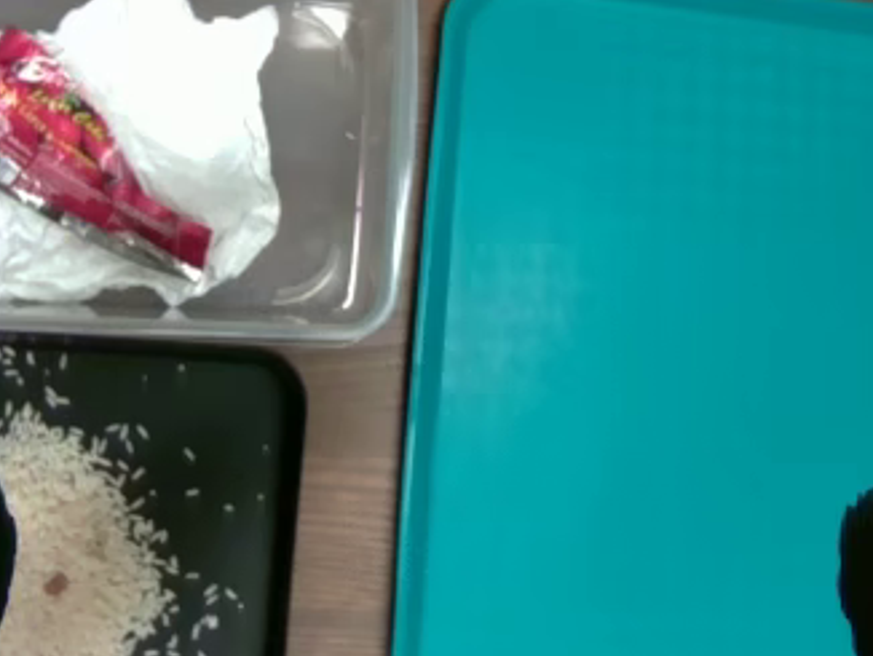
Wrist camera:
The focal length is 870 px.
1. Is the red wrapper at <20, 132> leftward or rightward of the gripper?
left
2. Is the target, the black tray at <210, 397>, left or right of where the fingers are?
left
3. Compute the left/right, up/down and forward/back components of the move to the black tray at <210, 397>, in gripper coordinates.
left 0.107 m / down 0.194 m / forward 0.269 m
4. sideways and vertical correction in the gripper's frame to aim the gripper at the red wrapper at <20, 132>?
left 0.179 m / down 0.062 m
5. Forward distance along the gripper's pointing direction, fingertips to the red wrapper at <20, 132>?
0.284 m
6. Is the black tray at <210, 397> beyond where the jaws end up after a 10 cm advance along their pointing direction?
yes
